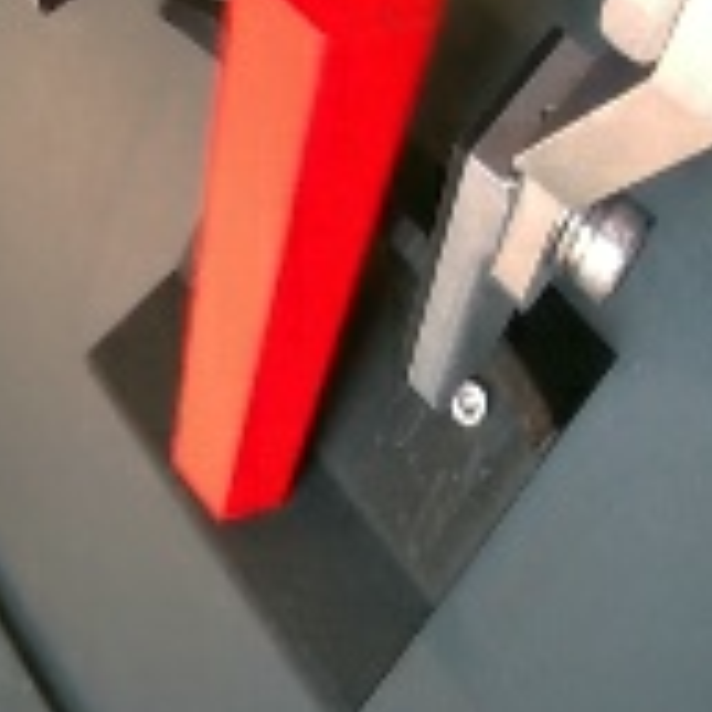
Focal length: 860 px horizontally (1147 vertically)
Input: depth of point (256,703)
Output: 310 millimeters.
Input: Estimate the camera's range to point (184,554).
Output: The depth is 316 millimeters.
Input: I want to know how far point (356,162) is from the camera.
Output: The depth is 166 millimeters.
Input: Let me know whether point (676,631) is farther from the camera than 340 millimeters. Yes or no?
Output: no
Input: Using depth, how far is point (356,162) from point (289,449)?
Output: Best guess: 95 millimeters.
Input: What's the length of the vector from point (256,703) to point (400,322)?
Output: Approximately 120 millimeters.
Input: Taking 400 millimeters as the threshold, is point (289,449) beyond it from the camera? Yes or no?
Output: no
